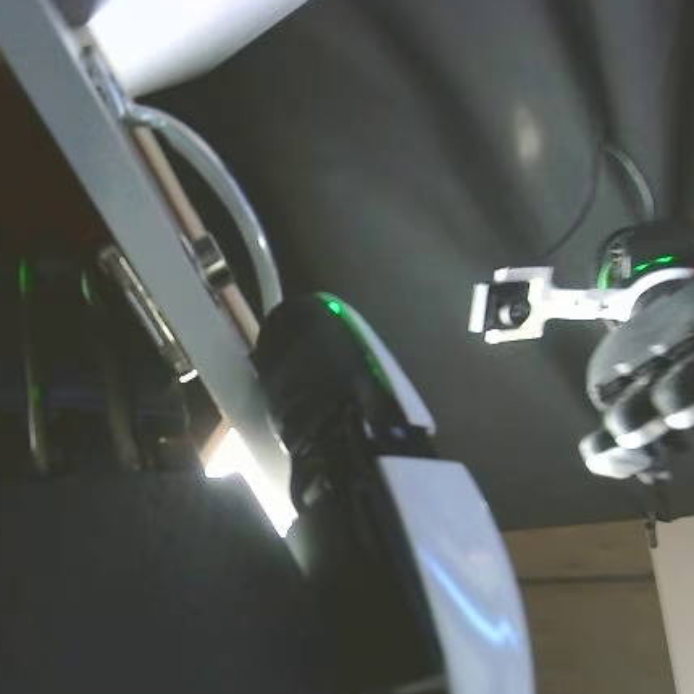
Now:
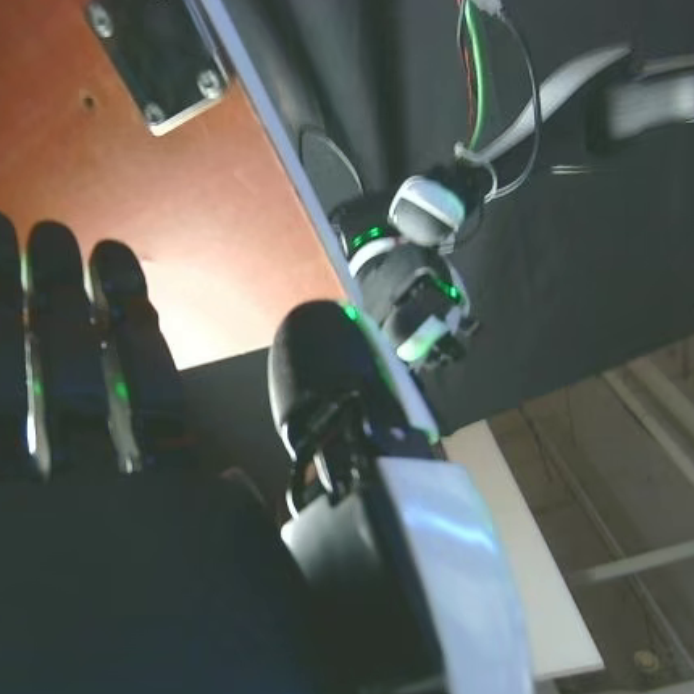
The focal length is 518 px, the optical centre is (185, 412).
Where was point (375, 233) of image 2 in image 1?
[667, 260]
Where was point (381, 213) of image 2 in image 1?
[677, 243]
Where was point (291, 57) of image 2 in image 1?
[577, 74]
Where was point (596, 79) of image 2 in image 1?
out of view
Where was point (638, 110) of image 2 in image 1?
out of view
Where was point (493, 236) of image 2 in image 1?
out of view
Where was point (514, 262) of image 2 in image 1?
out of view
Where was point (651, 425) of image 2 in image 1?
out of view
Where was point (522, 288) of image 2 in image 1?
out of view
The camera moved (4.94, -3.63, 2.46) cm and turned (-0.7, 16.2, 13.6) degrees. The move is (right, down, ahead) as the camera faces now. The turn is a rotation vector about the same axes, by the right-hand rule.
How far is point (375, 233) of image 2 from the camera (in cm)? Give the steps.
Match in image 1: (667, 260)
Lens distortion: too large to triangulate
Estimated depth ~ 37.8 cm
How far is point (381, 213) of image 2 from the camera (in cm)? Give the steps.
Match in image 1: (677, 243)
Lens distortion: too large to triangulate
Estimated depth ~ 39.3 cm
